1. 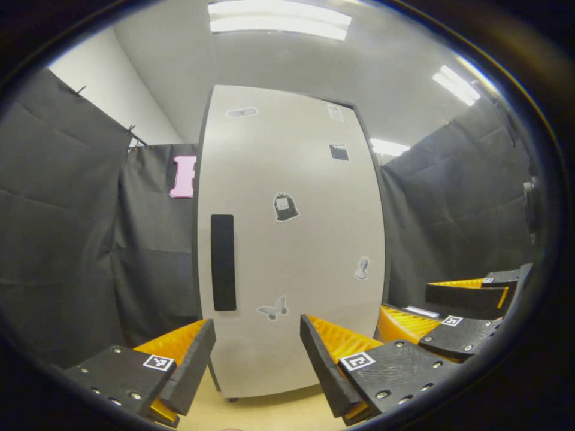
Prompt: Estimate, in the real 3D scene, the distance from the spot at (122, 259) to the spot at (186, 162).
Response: About 766 millimetres

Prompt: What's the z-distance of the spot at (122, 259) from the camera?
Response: About 699 millimetres

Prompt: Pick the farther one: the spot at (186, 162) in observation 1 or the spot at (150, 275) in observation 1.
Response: The spot at (186, 162) in observation 1

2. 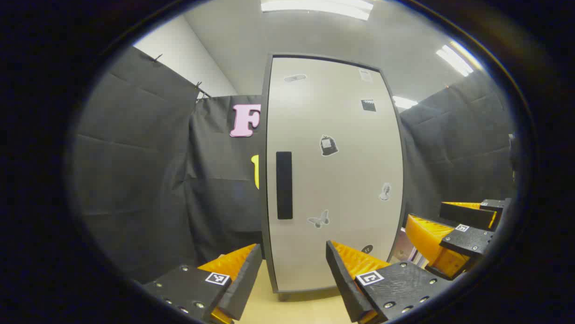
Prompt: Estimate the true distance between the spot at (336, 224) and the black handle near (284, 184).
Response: About 122 millimetres

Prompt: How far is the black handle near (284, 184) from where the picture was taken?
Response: About 236 millimetres

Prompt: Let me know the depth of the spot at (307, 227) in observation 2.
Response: About 231 millimetres

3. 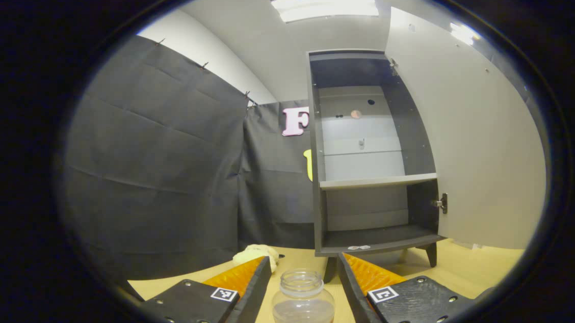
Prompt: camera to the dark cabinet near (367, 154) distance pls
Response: About 643 millimetres

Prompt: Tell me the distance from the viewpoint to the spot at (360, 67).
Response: About 598 millimetres

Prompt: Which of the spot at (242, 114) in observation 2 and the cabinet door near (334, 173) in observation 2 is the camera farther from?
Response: The spot at (242, 114) in observation 2

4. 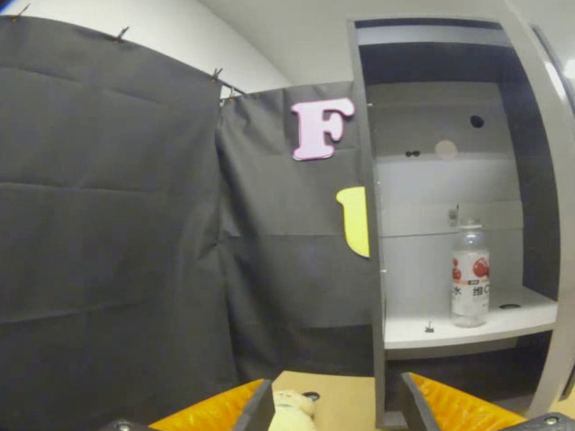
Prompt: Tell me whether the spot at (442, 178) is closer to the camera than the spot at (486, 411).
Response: Nope

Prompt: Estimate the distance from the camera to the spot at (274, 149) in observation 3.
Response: About 1218 millimetres

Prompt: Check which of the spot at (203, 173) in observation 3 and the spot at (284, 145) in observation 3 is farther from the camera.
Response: The spot at (284, 145) in observation 3

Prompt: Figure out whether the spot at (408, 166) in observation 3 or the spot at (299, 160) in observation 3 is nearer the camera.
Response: The spot at (408, 166) in observation 3

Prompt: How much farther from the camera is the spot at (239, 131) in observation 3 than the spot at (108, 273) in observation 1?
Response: 718 millimetres

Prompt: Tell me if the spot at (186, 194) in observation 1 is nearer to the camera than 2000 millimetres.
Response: Yep

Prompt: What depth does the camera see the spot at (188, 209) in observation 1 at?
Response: About 939 millimetres

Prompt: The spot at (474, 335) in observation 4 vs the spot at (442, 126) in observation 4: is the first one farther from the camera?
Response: Nope

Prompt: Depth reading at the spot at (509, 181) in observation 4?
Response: About 254 millimetres

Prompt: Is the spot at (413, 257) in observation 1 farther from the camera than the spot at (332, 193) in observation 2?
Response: Yep

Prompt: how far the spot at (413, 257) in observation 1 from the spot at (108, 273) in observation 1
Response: About 1840 millimetres

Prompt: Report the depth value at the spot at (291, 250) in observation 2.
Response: About 225 millimetres

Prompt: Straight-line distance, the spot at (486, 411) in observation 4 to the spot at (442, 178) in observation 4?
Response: About 272 millimetres

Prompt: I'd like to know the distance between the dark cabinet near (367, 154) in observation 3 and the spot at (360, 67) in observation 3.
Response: About 477 millimetres

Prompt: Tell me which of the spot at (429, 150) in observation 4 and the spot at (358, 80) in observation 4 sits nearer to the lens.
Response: The spot at (358, 80) in observation 4

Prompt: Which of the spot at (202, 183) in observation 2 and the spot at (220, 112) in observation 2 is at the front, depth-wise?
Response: The spot at (202, 183) in observation 2

